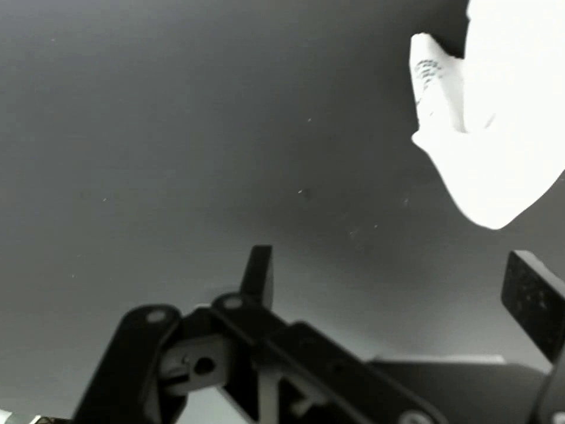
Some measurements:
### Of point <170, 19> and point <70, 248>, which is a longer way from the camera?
Point <70, 248> is the more distant one.

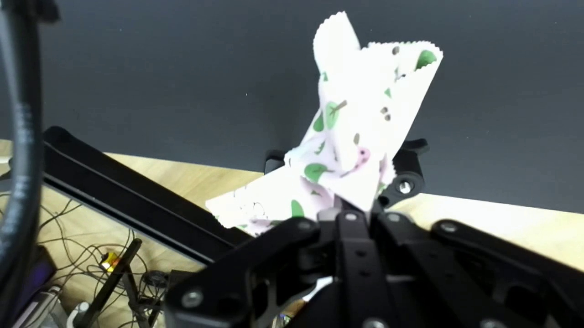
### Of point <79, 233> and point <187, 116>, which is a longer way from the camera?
Point <79, 233> is the more distant one.

